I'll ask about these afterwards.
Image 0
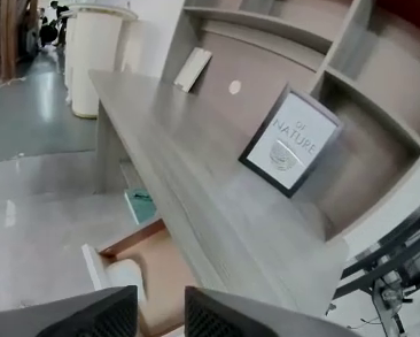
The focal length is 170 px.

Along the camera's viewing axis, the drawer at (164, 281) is two hundred seventy millimetres out.
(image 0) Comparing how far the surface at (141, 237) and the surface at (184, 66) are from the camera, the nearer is the surface at (141, 237).
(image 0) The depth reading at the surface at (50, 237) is five hundred eighty-eight millimetres.
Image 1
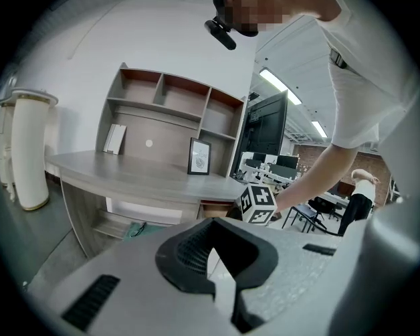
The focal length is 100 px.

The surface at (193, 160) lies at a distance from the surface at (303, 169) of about two thousand five hundred seventy-one millimetres.
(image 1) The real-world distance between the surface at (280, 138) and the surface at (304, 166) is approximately one thousand eight hundred twenty-two millimetres.
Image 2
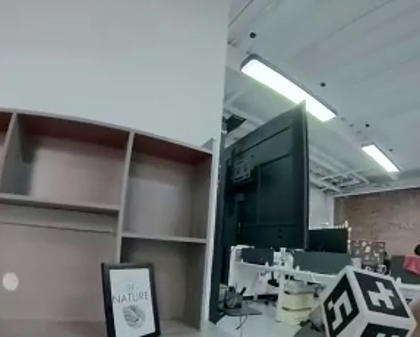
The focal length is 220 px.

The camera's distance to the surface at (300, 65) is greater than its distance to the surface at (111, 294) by one thousand nine hundred ninety-four millimetres.
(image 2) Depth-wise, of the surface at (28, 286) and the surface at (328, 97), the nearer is the surface at (28, 286).
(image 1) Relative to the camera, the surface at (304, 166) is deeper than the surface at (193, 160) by one thousand two hundred sixty millimetres.
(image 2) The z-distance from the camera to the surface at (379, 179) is four thousand five hundred two millimetres.
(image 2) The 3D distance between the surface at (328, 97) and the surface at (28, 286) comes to three thousand three hundred seventy-two millimetres.
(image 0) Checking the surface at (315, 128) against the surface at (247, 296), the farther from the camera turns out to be the surface at (315, 128).
